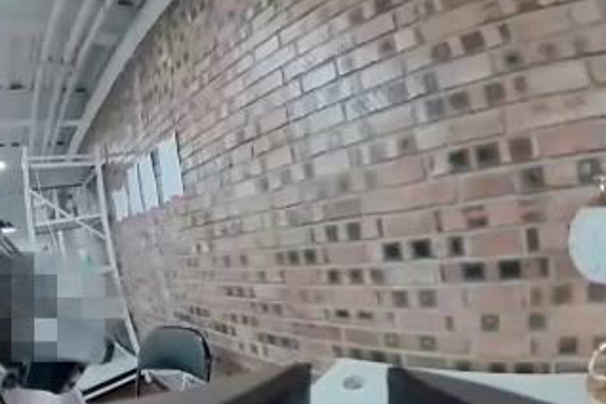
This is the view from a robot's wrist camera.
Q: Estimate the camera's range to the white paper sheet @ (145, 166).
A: 1.395 m
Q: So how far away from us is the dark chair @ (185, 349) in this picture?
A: 1.042 m
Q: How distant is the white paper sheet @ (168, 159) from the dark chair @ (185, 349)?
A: 0.870 m
